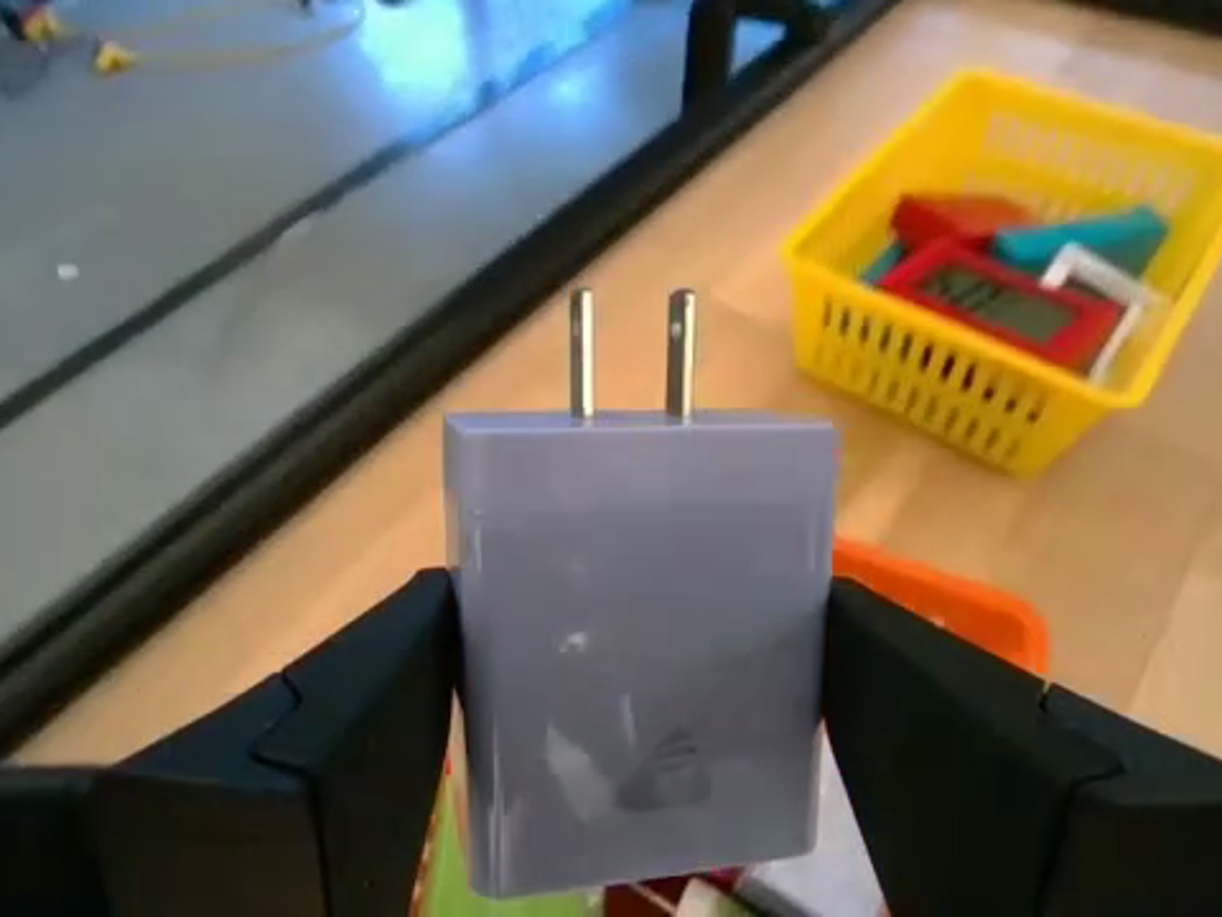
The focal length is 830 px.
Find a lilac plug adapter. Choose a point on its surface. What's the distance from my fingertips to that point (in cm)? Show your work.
Where the fingertips would meet: pixel (631, 611), depth ≈ 11.0 cm
Lilac plug adapter: pixel (642, 640), depth ≈ 9.4 cm
Ahead = object depth - fingertip depth = 9.4 - 11.0 = -1.6 cm
Right of the fingertips ≈ 0.0 cm
Down from the fingertips ≈ 0.1 cm
Straight-line distance = sqrt(ahead^2 + right^2 + down^2) = sqrt((-1.6)^2 + 0.0^2 + 0.1^2) = 1.6 cm
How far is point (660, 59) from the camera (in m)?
2.225
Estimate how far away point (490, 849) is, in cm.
9.5
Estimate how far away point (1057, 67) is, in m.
0.441
